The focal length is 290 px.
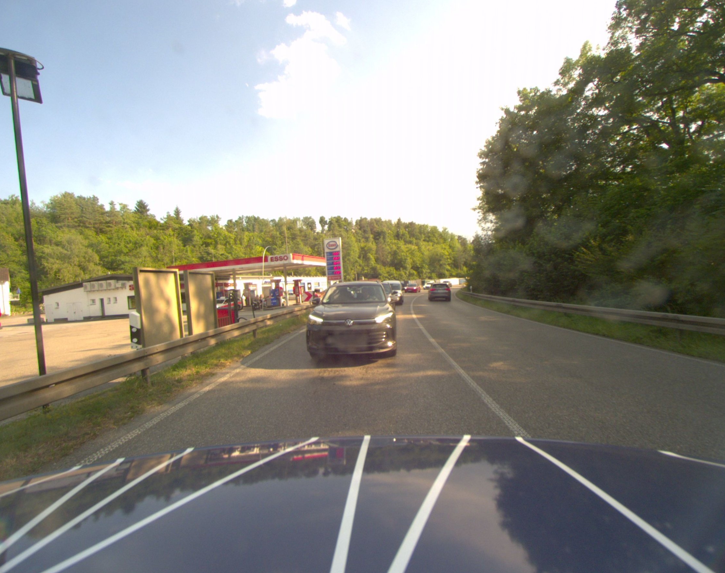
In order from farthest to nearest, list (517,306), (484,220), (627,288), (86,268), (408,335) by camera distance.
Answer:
(86,268)
(484,220)
(517,306)
(627,288)
(408,335)

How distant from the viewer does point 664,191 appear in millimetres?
14470

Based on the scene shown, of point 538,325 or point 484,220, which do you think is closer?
point 538,325

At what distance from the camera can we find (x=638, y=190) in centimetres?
1525

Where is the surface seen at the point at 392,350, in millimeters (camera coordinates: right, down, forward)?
(571, 1213, 5548)

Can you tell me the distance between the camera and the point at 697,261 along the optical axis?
712 centimetres

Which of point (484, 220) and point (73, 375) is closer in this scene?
point (73, 375)

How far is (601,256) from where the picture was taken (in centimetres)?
1448

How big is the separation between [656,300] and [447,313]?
823 cm

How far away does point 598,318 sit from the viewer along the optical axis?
27.4 feet

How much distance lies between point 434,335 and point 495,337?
1.76 m

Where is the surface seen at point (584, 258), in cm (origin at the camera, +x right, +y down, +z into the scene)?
(921, -114, 1202)

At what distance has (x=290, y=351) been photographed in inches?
303

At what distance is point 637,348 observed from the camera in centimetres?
680

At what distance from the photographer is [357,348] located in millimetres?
5366

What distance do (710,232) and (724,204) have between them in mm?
963

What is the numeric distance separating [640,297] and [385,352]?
9.49 m

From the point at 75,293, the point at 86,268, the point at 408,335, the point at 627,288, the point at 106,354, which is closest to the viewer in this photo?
the point at 408,335

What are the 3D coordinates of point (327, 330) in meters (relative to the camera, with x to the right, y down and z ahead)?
(-0.64, 0.81, 5.51)

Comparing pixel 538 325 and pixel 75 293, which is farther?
pixel 75 293

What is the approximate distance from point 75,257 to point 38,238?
28.8m

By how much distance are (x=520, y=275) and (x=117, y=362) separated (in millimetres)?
18597

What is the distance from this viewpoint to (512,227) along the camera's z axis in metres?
25.8
